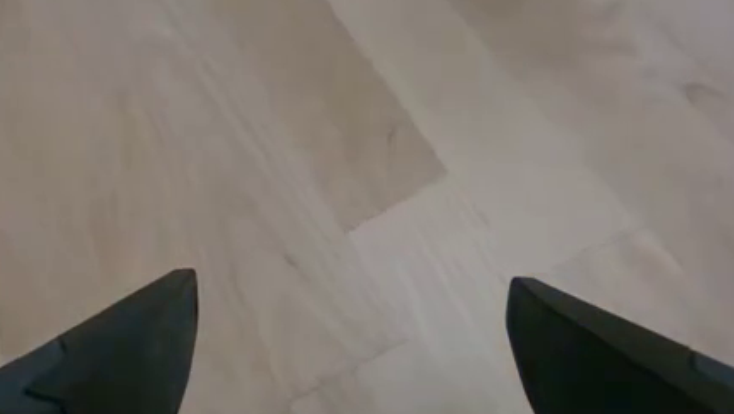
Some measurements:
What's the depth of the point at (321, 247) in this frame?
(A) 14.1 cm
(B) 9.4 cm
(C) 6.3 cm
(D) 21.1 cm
D

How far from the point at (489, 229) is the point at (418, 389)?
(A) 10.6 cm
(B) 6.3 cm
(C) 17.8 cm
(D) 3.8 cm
B

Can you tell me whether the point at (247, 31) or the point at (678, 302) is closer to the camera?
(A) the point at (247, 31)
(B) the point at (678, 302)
B

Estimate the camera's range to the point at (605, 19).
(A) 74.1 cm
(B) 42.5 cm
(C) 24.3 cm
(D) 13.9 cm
C

